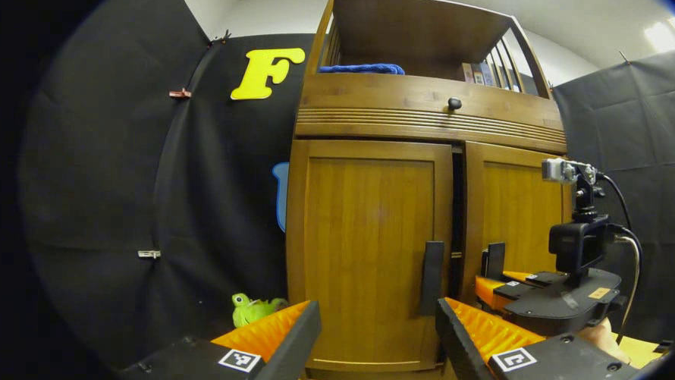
* **3D dist the surface at (484, 133) to the surface at (234, 53):** 1178 millimeters
* **shallower of the surface at (184, 168) and the surface at (484, 133):** the surface at (484, 133)
* **the surface at (331, 321) depth value:** 378 millimeters
* **greater camera distance (the surface at (497, 70), the surface at (497, 126)):** the surface at (497, 70)
